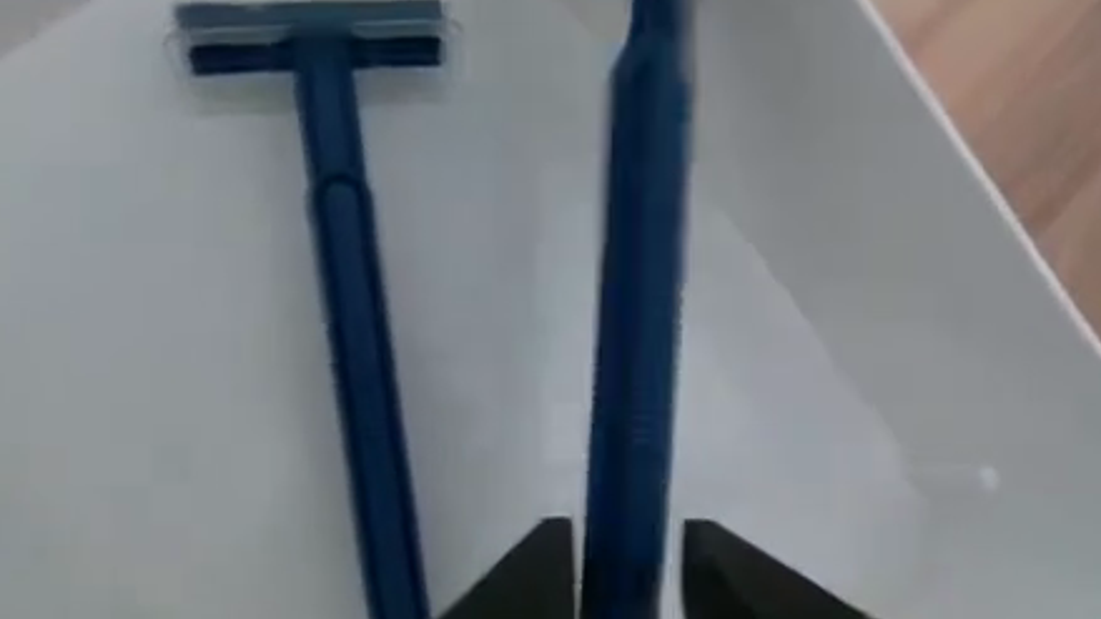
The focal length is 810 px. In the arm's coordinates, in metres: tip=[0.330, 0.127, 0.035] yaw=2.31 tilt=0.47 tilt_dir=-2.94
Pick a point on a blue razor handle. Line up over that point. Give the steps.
Blue razor handle: pixel (628, 339)
Going straight down, the gripper lands at: (633, 562)
Gap right in the picture ~ -0.003 m
Gap up in the picture ~ 0.029 m
Picture right, in the arm's axes = (cos(yaw), sin(yaw)) = (cos(2.31), sin(2.31)) = (-0.674, 0.739)
Picture up, in the arm's axes = (-sin(yaw), cos(yaw)) = (-0.739, -0.674)
Move = gap right * picture right + gap up * picture up = -0.003 * (-0.674, 0.739) + 0.029 * (-0.739, -0.674) = (-0.019, -0.022) m
Goal = tip + move = (0.330, 0.127) + (-0.019, -0.022) = (0.311, 0.105) m
Distance to move = sqrt((-0.019)**2 + (-0.022)**2) = 0.029 m
Lined up before moving (within 0.02 m)? 0.029 >= 0.02, so no
